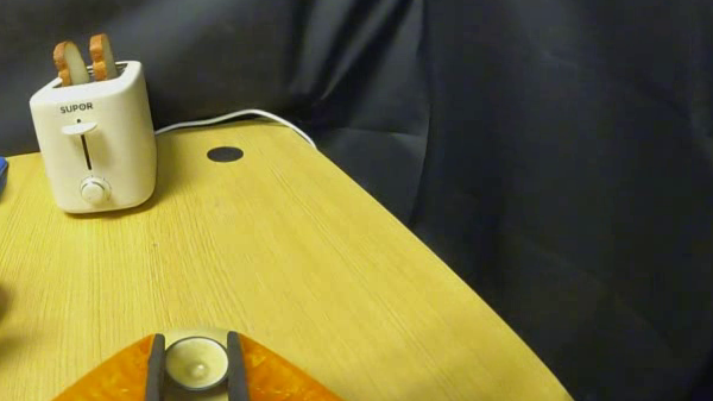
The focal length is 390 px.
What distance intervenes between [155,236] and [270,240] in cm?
12.2

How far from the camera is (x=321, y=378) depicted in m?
0.228

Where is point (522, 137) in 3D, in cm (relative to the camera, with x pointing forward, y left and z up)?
(61.1, -29.9, 11.0)

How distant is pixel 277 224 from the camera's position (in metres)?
0.391

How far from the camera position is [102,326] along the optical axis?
0.233 m

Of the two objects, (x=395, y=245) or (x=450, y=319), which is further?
(x=395, y=245)

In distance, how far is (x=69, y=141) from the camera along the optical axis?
303 mm

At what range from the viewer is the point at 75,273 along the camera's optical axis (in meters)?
0.278

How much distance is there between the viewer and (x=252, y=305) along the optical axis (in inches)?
11.11

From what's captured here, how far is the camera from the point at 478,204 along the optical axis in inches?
28.07

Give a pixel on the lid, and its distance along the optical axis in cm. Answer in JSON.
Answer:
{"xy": [195, 361], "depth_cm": 12.0}

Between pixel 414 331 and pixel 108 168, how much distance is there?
1.146ft

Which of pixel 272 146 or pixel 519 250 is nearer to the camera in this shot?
pixel 272 146

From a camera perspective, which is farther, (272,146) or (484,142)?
(484,142)

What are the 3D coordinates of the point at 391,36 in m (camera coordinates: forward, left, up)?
(0.644, -0.088, 0.327)

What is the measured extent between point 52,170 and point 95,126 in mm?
88

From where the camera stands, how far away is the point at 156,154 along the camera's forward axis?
0.506 metres

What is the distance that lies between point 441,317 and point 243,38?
0.532 metres
